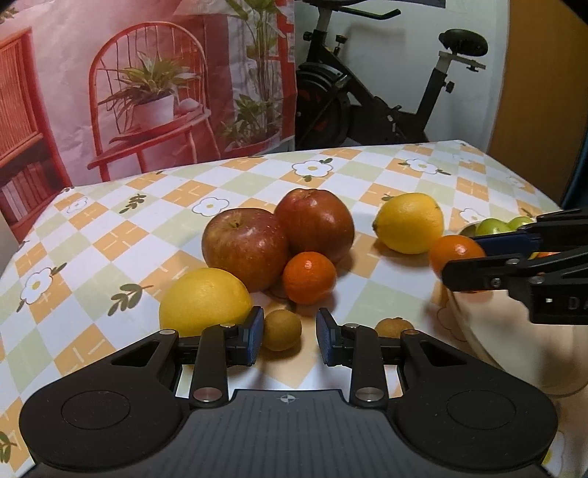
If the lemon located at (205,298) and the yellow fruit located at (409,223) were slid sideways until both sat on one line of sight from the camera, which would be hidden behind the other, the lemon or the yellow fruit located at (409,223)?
The yellow fruit
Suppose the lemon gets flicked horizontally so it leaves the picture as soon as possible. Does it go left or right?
Left
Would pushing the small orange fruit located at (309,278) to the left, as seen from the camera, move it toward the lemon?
Yes
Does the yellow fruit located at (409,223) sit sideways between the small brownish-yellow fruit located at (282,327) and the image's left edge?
No
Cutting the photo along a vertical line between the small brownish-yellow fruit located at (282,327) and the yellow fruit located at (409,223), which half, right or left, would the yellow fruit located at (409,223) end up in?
Right
